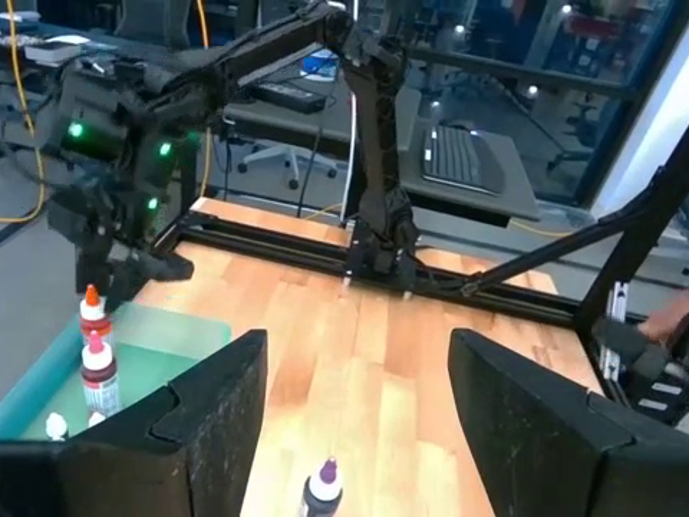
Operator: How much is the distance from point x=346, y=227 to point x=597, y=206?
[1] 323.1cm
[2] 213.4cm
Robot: 1
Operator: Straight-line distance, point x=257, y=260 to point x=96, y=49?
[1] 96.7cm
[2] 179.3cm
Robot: 2
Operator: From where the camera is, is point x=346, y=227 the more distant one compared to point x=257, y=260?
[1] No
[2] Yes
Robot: 2
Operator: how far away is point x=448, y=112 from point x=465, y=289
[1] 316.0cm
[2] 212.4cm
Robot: 1
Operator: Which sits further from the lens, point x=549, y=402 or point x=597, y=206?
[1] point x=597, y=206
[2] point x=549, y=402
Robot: 1
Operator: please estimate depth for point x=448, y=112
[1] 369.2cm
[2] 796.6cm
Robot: 1
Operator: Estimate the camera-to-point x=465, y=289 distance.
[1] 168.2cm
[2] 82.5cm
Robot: 2
